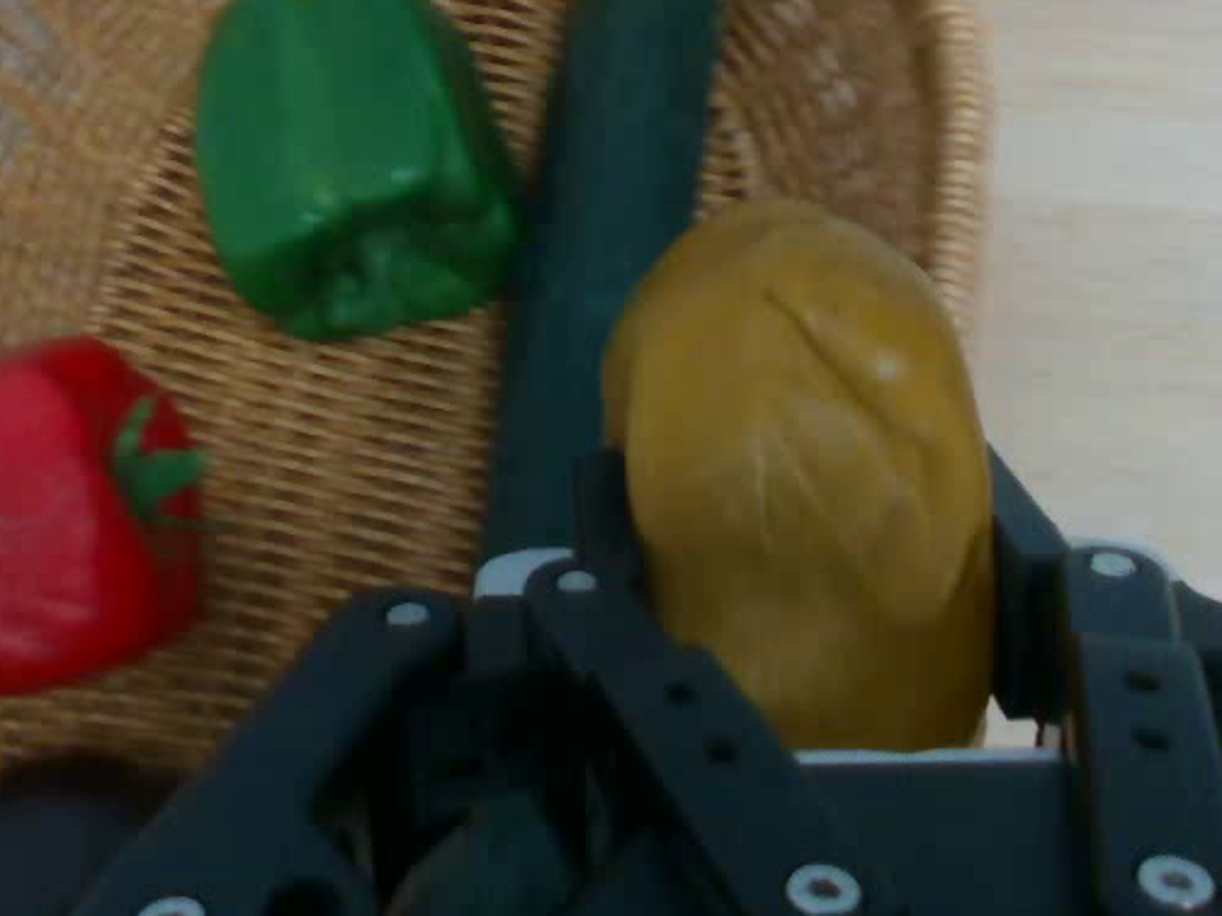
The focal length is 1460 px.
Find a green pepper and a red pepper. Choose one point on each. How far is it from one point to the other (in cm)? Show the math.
Green pepper: at (360, 183), depth: about 31.2 cm
Red pepper: at (20, 487), depth: about 29.9 cm
Difference in the image plane: about 9.2 cm
Depth difference = 31.2 - 29.9 = 1.3 cm
Total distance = sqrt(difference in the image plane^2 + depth difference^2) = sqrt(9.2^2 + 1.3^2) = 9.3 cm
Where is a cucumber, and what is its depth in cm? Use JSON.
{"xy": [620, 164], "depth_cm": 32.4}
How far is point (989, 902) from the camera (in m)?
0.103
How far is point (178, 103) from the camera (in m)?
0.393
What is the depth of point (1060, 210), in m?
0.346
